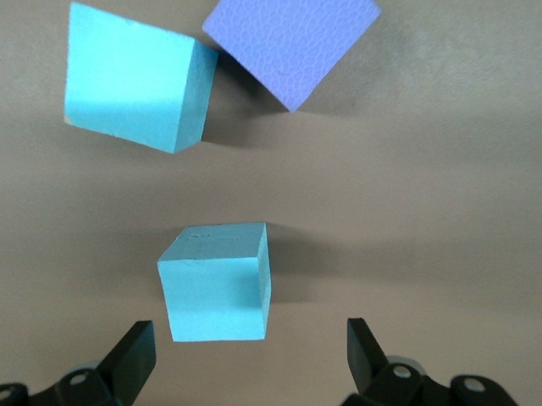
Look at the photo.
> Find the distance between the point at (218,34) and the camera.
0.154 metres
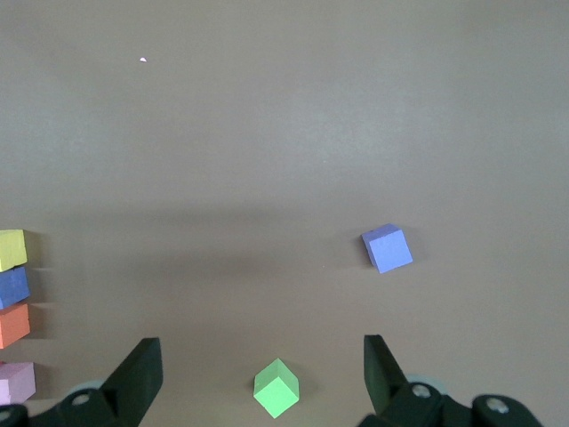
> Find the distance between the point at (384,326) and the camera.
0.651 metres
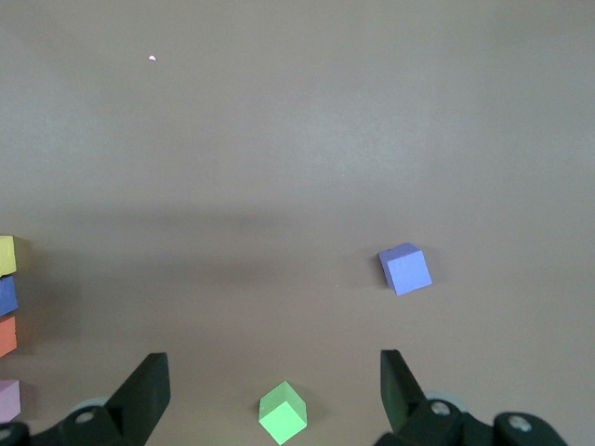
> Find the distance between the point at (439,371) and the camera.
0.655 metres
